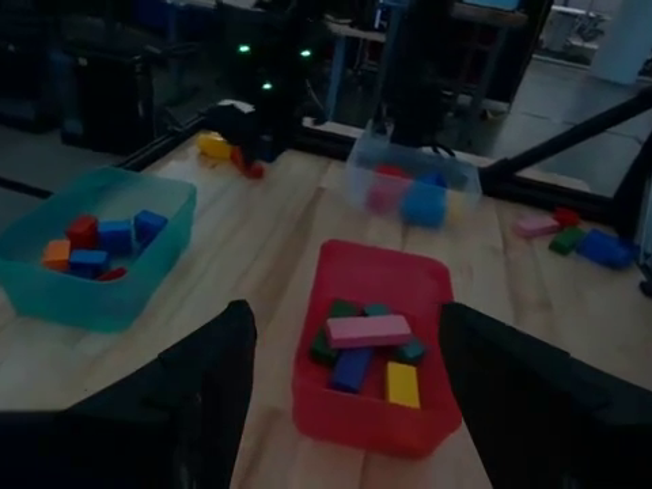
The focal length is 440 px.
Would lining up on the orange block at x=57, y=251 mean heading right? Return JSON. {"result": false}
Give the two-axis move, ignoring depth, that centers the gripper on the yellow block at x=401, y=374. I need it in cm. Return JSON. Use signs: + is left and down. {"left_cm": -6.4, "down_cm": 17.3}
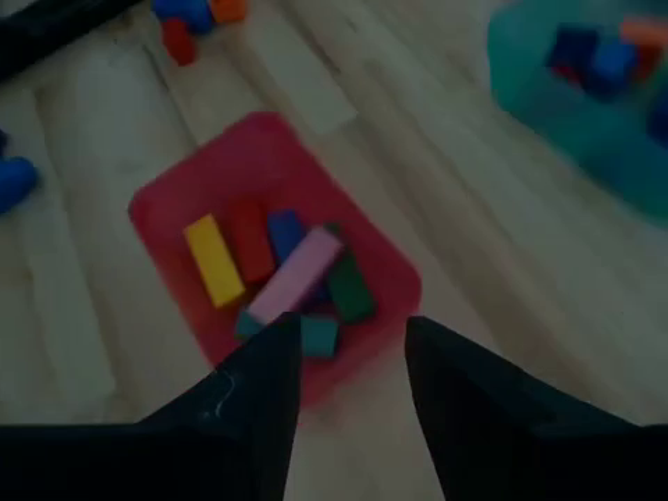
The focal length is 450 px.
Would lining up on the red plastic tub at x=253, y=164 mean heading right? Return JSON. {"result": false}
